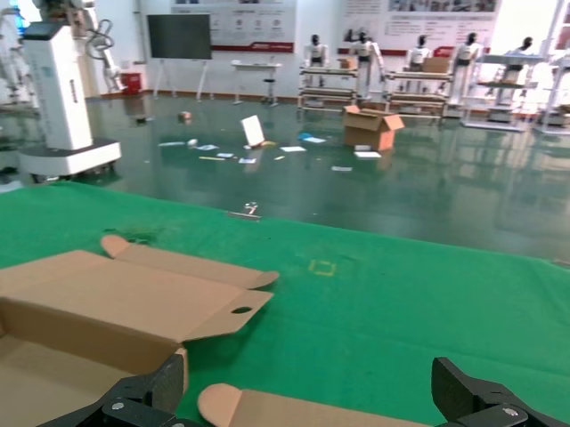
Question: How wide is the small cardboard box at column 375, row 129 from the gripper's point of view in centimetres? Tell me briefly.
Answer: Best guess: 41.3 centimeters.

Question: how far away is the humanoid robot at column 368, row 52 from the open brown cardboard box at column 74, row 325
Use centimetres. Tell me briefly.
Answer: 650.7 centimeters

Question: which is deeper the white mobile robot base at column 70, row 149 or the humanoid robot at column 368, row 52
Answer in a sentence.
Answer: The humanoid robot is the more distant one.

